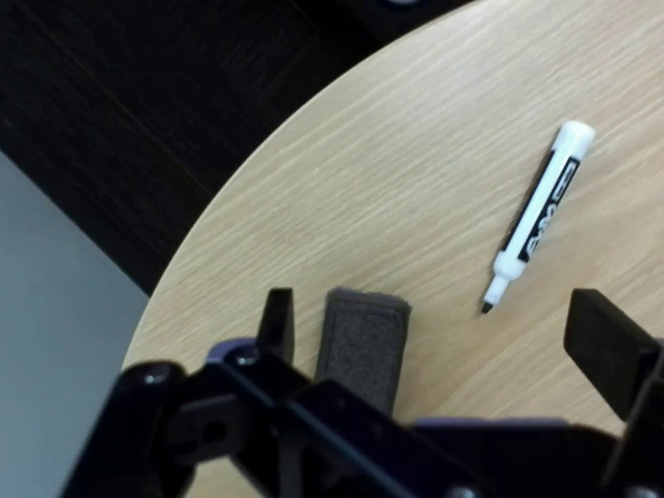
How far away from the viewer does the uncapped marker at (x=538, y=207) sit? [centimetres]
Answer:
28.6 cm
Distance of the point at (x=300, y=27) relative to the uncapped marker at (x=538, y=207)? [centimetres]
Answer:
85.1 cm
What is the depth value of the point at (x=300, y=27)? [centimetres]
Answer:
100.7 cm
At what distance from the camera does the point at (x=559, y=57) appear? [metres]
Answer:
0.293 m
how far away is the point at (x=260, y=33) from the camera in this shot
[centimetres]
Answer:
101.4 cm
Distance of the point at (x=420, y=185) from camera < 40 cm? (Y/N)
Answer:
Y
